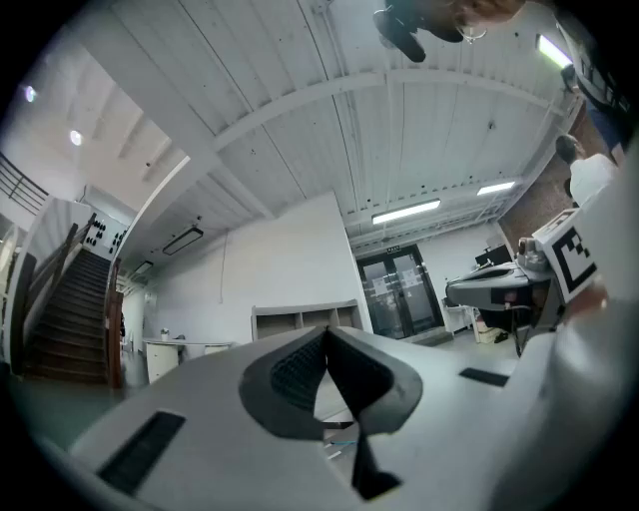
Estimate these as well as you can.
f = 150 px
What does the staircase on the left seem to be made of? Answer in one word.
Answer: Wood
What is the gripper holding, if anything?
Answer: Nothing, it's empty
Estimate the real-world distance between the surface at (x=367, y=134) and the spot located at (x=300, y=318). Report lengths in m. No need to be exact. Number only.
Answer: 1.9
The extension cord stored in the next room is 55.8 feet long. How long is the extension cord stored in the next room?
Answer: 55.8 feet
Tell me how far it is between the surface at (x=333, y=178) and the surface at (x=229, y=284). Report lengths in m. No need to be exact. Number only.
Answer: 2.1
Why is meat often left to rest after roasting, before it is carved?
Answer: So it keeps its juices
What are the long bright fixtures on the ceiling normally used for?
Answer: Lighting the room
